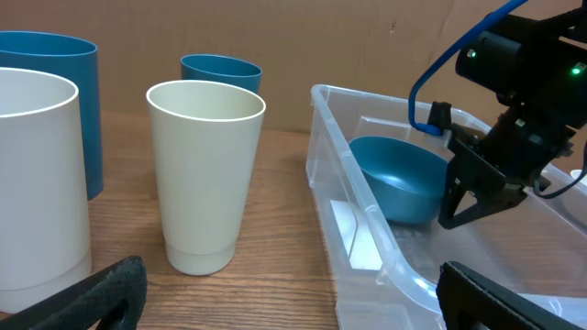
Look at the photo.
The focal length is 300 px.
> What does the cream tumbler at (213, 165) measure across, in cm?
Roughly 7.4 centimeters
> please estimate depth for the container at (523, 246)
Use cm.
Roughly 35.9 centimeters
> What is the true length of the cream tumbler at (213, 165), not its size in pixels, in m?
Roughly 0.175 meters
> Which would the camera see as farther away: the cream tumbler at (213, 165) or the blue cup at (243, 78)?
The blue cup
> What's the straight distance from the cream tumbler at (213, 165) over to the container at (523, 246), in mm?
Roughly 379 millimeters
